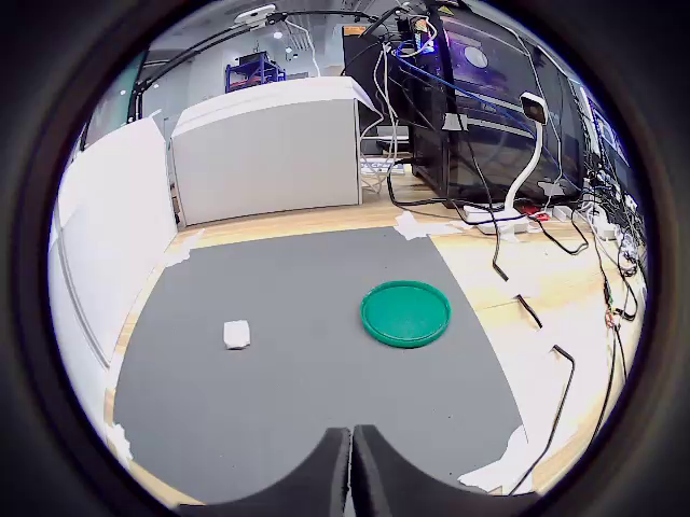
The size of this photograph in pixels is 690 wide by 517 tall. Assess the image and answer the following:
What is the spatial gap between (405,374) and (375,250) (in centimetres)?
19.0

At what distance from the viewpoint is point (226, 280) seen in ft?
1.14

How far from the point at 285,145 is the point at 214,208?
172 millimetres

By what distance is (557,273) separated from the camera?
0.31 meters

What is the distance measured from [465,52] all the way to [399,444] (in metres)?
0.53

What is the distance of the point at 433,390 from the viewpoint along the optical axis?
0.21m

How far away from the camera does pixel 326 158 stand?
1.495 feet

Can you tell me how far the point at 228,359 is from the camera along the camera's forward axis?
9.58 inches

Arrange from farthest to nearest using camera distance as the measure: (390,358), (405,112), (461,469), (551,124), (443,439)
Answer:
(405,112)
(551,124)
(390,358)
(443,439)
(461,469)

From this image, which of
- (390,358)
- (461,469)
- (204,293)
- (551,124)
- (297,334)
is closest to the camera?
(461,469)

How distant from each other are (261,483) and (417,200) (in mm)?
493

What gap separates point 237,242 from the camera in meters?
0.43

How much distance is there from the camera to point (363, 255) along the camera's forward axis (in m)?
0.37

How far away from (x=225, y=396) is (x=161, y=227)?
353 mm

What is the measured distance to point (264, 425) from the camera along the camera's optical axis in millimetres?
186

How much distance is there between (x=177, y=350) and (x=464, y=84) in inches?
21.27

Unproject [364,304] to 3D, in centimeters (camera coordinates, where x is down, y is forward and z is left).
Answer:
(3.5, 29.2, -1.6)

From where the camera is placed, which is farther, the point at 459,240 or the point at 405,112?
the point at 405,112

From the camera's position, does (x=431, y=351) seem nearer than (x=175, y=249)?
Yes

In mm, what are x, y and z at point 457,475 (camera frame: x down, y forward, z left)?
(142, 134, -74)

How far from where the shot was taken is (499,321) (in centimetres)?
25.9

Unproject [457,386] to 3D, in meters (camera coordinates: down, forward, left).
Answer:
(0.093, 0.206, -0.085)

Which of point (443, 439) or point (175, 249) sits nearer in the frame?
point (443, 439)
